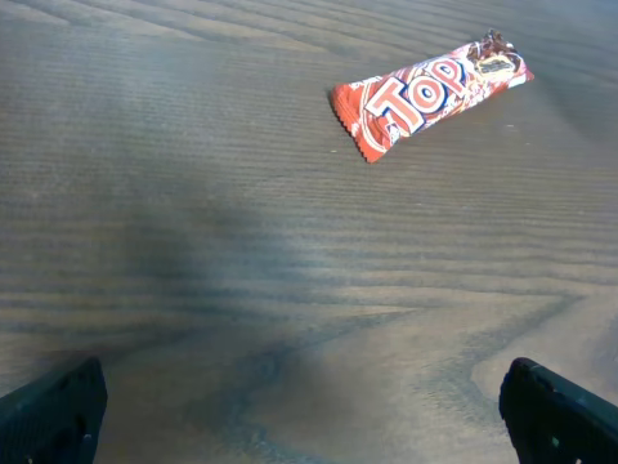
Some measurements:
Work out how much farther the point at (439, 50) lies from the camera than the point at (285, 282) does. -> 12.0cm behind.
Which of the point at (362, 27) or the point at (43, 316) is the shorter distance from the camera? -> The point at (43, 316) is nearer the lens.
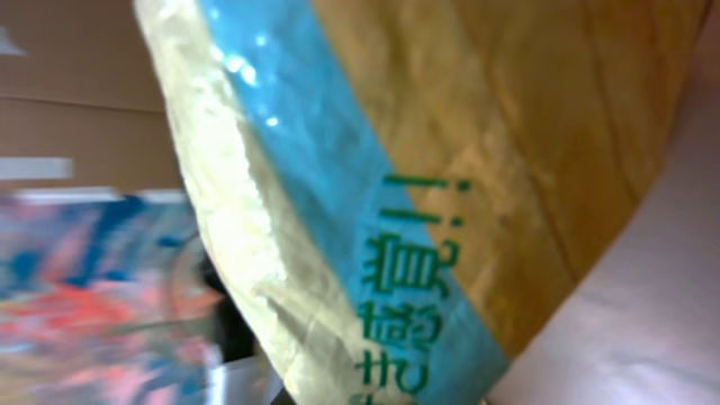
Work out how much farther the point at (172, 204) lies from the camera than the point at (424, 377) does. -> 91.5cm behind.
Which of the point at (701, 356) or the point at (62, 155) is the shorter distance from the camera? -> The point at (701, 356) is nearer the lens.
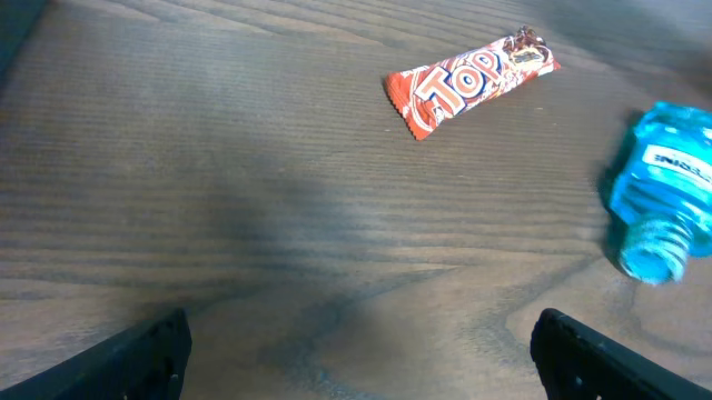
Work out how much farther the point at (299, 42) lies from the camera than the point at (141, 369) does. -> 18.2cm behind.
Which of the point at (533, 291) or the point at (104, 216) is the shorter distance from the camera? -> The point at (104, 216) is nearer the lens.
